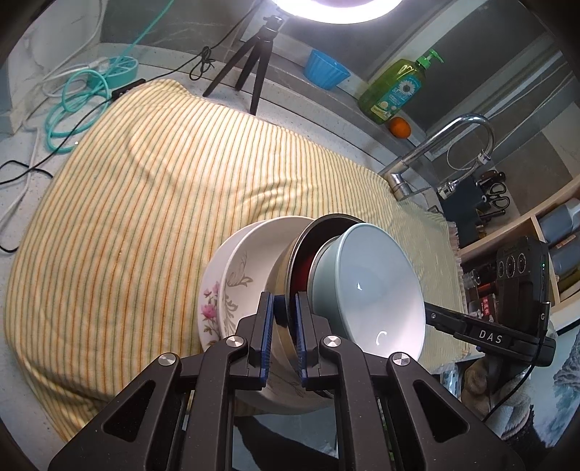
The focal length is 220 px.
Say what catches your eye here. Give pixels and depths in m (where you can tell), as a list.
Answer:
- blue cup [324,70]: 0.391 m
- white deep plate [253,261]: 0.193 m
- floral plate [212,300]
- green soap bottle [395,87]: 0.405 m
- striped cloth [145,203]: 0.198 m
- tripod [253,61]: 0.331 m

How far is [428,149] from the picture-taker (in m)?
0.39

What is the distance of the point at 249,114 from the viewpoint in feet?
1.27

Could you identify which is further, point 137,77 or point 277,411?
point 137,77

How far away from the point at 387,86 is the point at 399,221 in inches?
13.69

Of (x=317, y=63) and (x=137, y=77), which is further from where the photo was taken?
(x=317, y=63)

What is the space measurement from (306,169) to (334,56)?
0.41 metres

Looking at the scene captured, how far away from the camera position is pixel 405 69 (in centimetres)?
36.2

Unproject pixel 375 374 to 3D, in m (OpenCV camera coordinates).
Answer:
(0.031, 0.046, 0.063)

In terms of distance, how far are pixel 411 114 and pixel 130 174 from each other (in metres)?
0.84

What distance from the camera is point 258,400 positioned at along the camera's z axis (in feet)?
0.46

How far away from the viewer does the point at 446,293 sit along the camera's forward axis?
1.472 feet

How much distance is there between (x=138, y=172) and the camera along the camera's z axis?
0.20 meters

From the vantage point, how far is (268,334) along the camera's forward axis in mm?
87

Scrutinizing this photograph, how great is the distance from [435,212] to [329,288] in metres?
0.65

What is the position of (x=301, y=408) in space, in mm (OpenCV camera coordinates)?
(12, 138, 144)

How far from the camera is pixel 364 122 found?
504 millimetres

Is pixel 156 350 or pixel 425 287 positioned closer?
pixel 156 350
